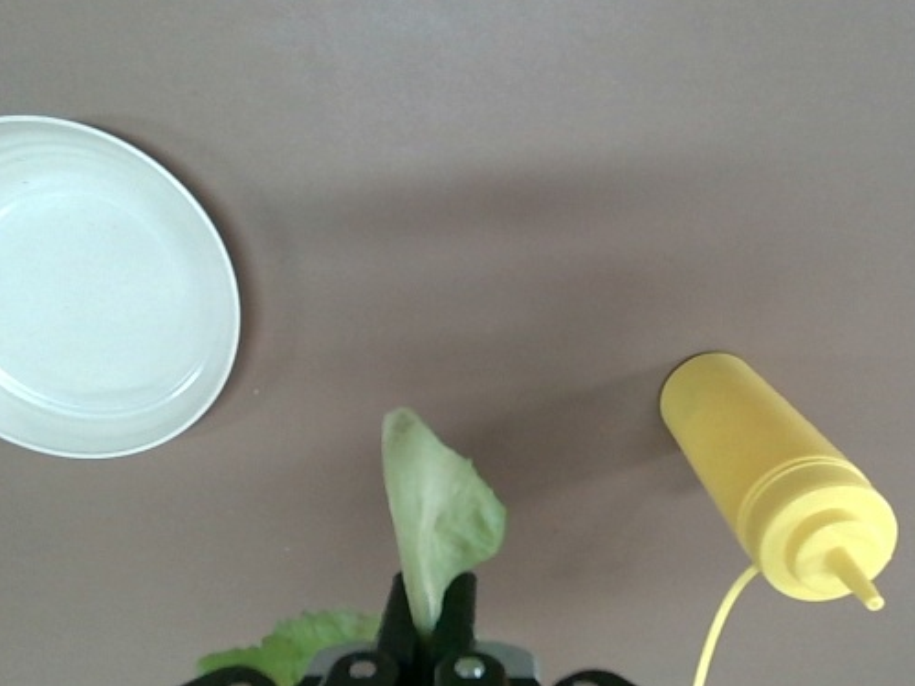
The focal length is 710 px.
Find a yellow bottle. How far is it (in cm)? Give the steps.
Pixel: (774, 485)
Edges: (733, 532), (825, 440)
Size in pixels = sqrt((825 - 733)**2 + (532 - 440)**2) = 130 px
Real size ~ 6.2 cm
Distance = focal length * real size / size in pixels = 710 * 6.2 / 130 = 33.9 cm
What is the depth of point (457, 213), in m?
0.413
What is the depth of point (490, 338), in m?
0.441
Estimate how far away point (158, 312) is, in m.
0.420
